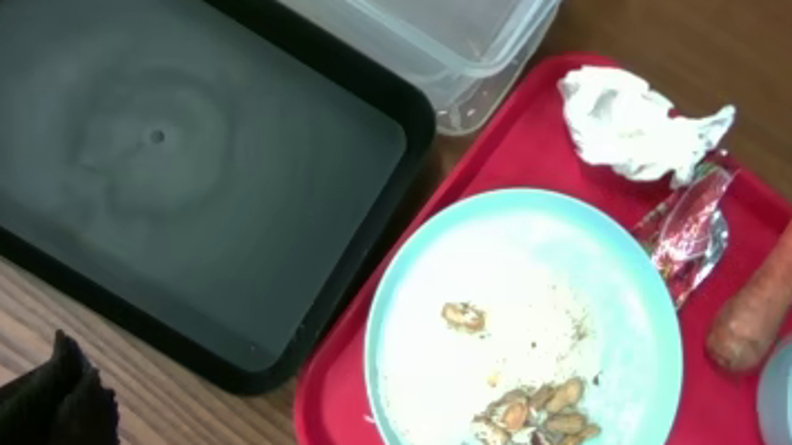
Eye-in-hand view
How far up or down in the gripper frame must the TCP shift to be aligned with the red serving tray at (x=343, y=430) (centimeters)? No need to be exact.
Down: 24 centimeters.
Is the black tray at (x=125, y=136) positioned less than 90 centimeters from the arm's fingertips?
Yes.
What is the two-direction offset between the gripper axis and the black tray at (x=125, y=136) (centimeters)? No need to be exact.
Left: 19 centimeters, down: 11 centimeters.
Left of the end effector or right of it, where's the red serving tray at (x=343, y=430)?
Left.
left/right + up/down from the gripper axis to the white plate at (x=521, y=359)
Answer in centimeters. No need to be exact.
Right: 4 centimeters, down: 22 centimeters.
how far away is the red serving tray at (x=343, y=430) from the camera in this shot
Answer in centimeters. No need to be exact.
39 centimeters.
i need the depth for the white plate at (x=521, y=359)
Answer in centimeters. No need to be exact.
41 centimeters.
